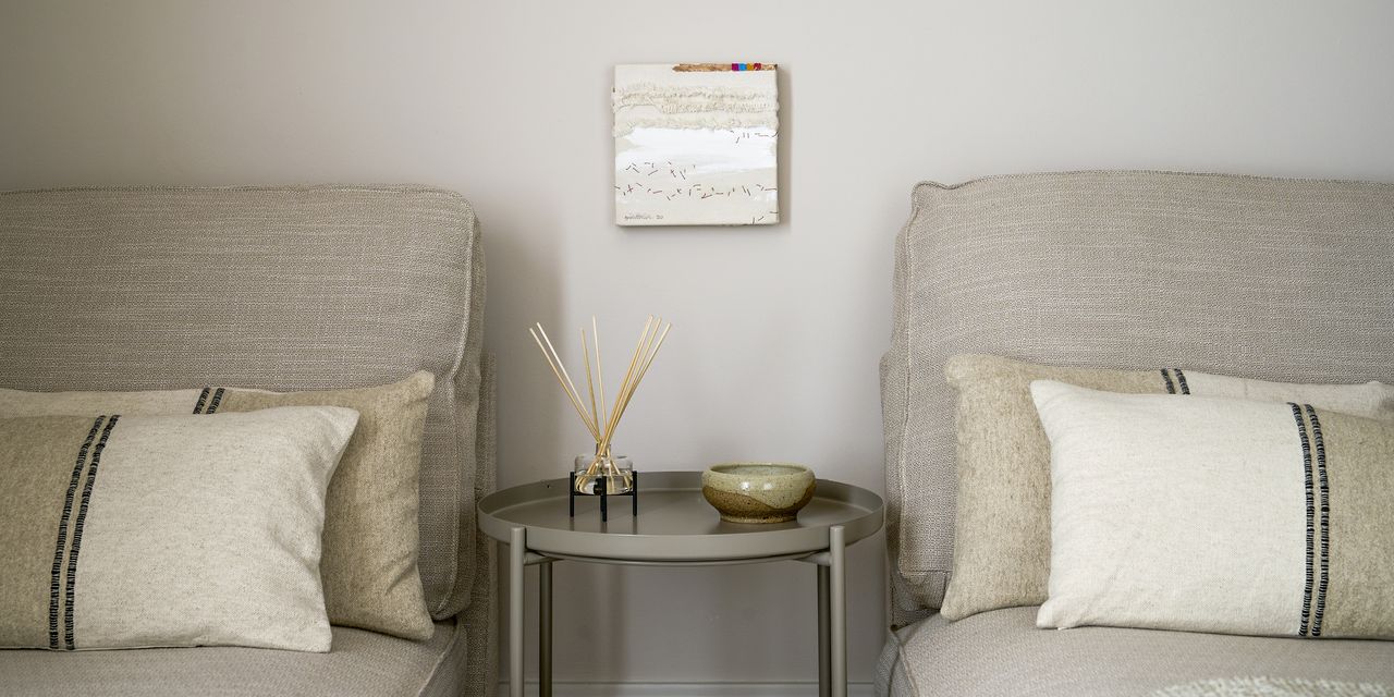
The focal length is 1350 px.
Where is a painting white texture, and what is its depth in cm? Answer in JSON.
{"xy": [696, 144], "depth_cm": 177.3}
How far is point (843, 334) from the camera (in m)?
1.805
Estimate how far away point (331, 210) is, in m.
1.588
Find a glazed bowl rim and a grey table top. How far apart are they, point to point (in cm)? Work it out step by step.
Glazed bowl rim: pixel (757, 463), depth ~ 156.8 cm
Grey table top: pixel (673, 522), depth ~ 149.7 cm
Offset in the image plane ~ 11.3 cm
Depth offset = 156.8 - 149.7 = 7.1 cm
Distance = sqrt(offset in the image plane**2 + depth offset**2) = sqrt(11.3**2 + 7.1**2) = 13.3 cm
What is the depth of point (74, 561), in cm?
125.6
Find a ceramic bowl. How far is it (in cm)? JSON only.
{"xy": [757, 491], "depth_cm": 146.4}
